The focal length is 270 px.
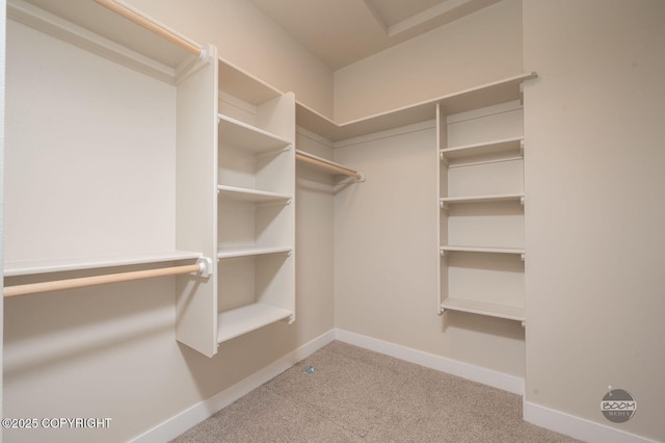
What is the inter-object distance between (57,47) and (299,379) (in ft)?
7.86

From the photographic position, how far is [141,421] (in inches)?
56.5

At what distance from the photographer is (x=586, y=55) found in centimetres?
158

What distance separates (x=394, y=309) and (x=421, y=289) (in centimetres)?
34

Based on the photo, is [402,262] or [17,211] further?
[402,262]

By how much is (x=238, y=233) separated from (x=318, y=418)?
1.30 metres

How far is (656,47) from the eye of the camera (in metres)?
1.43

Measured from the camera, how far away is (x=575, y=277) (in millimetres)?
1588

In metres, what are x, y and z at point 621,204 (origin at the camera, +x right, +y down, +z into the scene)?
(1.58, -0.09, 1.49)

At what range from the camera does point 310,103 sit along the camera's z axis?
8.52ft

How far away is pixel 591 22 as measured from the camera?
1574mm

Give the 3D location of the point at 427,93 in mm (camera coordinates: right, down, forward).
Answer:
(819, -1105, 2355)

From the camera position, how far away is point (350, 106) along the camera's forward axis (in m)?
2.82

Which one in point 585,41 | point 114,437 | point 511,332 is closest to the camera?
point 114,437

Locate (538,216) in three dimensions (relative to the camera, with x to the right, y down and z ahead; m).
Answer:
(1.27, -0.03, 1.69)

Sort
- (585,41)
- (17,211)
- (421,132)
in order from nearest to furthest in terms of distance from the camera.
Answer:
(17,211) < (585,41) < (421,132)

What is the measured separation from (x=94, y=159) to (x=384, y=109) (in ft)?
7.30

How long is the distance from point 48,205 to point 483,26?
2.92m

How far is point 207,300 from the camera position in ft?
4.61

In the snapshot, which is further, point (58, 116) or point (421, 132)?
point (421, 132)

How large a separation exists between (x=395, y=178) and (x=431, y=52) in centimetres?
109

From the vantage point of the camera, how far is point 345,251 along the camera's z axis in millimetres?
2832

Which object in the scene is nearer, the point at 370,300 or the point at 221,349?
the point at 221,349
